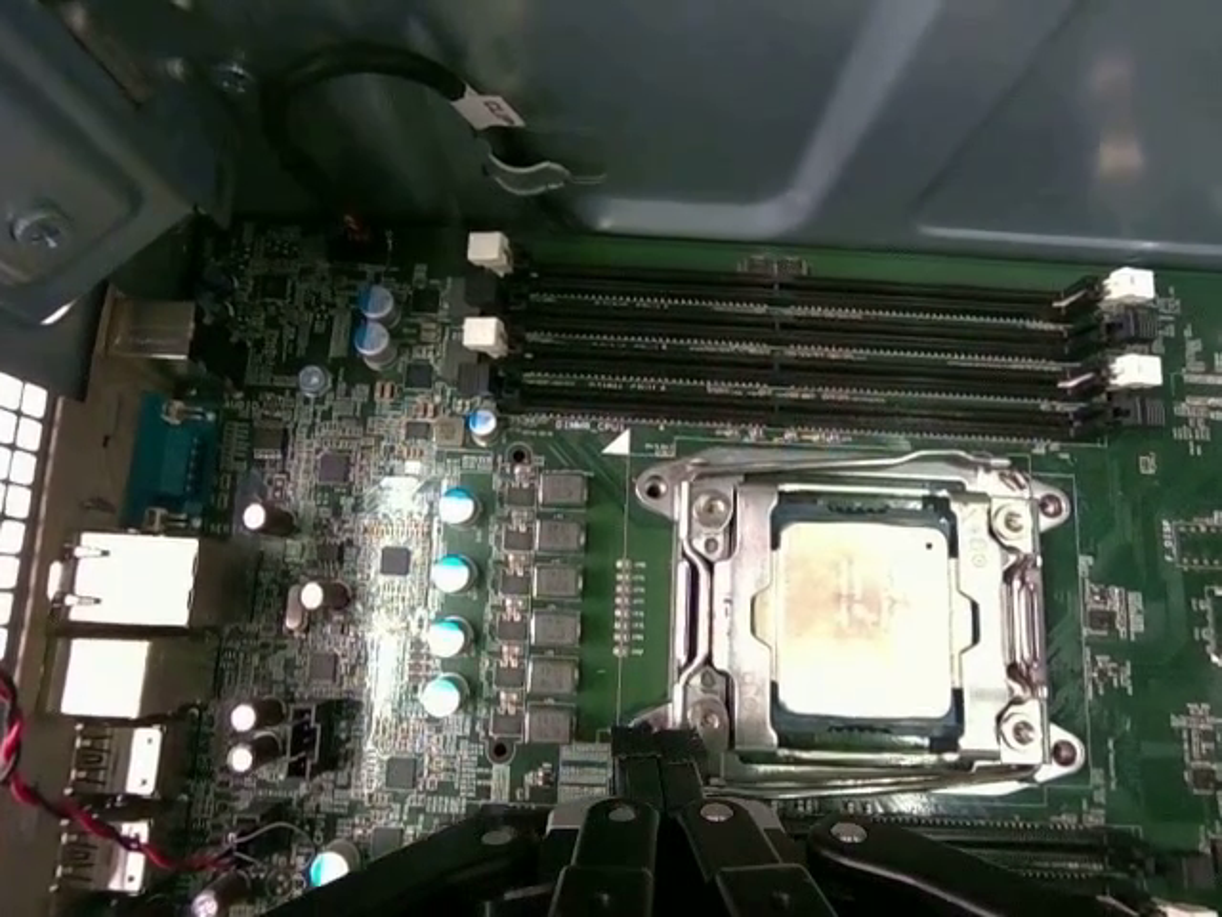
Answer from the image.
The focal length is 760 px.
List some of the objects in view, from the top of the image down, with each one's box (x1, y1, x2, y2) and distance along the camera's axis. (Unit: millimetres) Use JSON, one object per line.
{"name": "black cable", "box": [260, 42, 538, 216], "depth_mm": 129}
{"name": "green motherboard", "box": [193, 225, 1222, 902], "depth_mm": 171}

